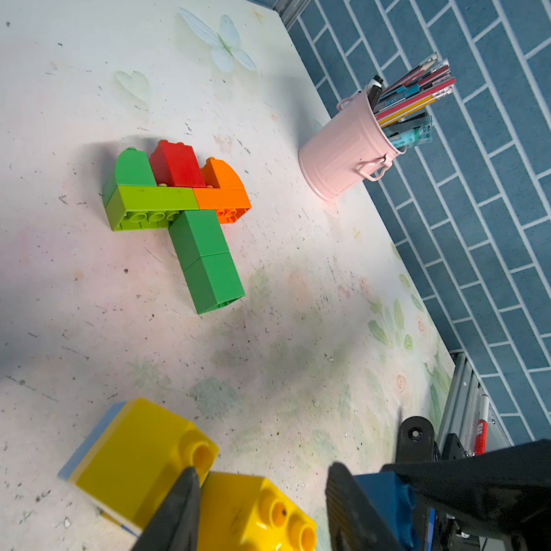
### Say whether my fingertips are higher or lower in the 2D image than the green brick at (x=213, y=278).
In the 2D image, the fingertips appear lower than the green brick at (x=213, y=278).

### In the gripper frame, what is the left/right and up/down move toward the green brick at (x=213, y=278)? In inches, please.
Shift 1.6 inches left and 0.8 inches down.

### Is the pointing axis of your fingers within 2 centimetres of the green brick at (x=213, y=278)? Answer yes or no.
no

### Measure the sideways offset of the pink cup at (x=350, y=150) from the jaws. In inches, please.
Probably 4.5 inches right.

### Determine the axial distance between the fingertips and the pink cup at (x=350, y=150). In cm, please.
Roughly 38.3 centimetres ahead of the tips.

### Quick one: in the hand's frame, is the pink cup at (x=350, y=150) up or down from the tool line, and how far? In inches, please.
It's 2.2 inches up.

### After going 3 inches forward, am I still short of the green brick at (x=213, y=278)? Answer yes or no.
yes

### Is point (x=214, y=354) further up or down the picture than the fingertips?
In the picture, point (x=214, y=354) appears further up.

